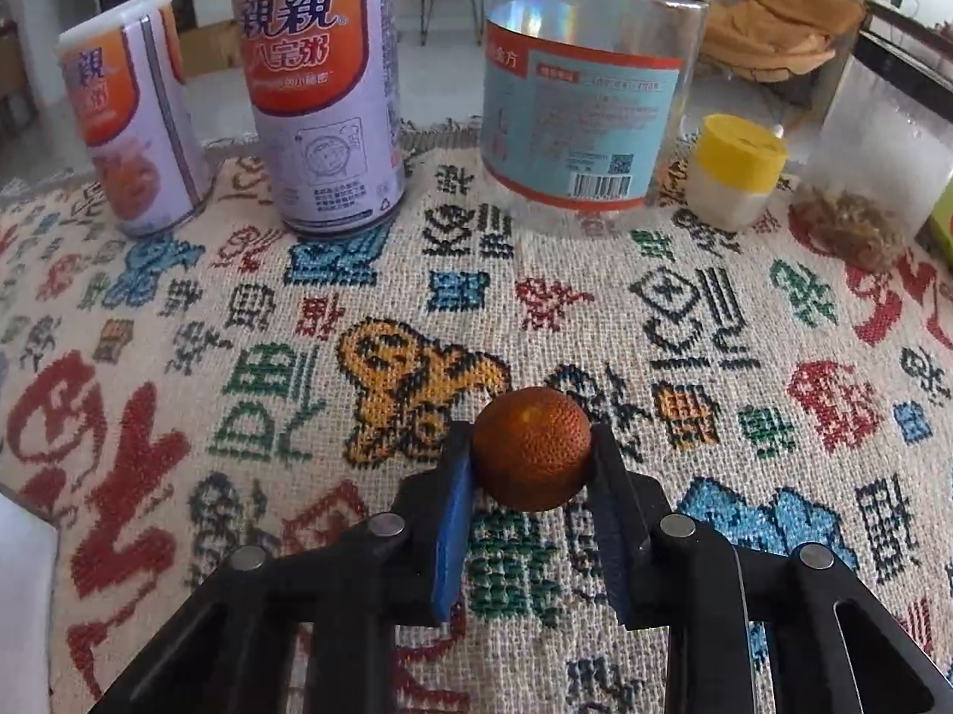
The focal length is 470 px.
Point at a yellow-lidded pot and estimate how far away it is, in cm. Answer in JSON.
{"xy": [736, 163], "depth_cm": 19.4}
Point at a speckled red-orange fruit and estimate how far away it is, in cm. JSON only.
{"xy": [531, 449], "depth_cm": 10.4}
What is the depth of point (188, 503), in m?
0.109
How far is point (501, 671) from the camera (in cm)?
9.2
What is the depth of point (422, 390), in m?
0.146
